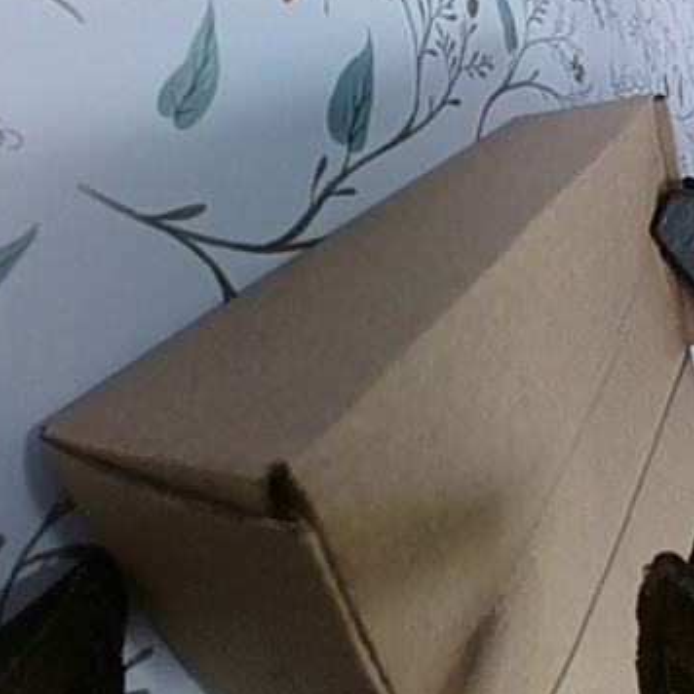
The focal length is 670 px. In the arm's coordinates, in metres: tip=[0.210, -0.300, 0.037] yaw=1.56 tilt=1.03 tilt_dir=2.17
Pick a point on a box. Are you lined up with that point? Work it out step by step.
Box: pixel (383, 492)
Going straight down, the gripper lands at: (381, 601)
Offset right in the picture ≈ -0.016 m
Offset up in the picture ≈ 0.024 m
Picture right, in the arm's axes = (cos(yaw), sin(yaw)) = (cos(1.56), sin(1.56)) = (0.011, 1.000)
Picture up, in the arm's axes = (-sin(yaw), cos(yaw)) = (-1.000, 0.011)
Move = offset right × picture right + offset up × picture up = -0.016 × (0.011, 1.000) + 0.024 × (-1.000, 0.011) = (-0.024, -0.016) m
Goal = tip + move = (0.210, -0.300) + (-0.024, -0.016) = (0.186, -0.316) m
Distance to move = √((-0.024)² + (-0.016)²) = 0.029 m
Lined up (within 0.02 m)? 0.029 ≥ 0.02, so no
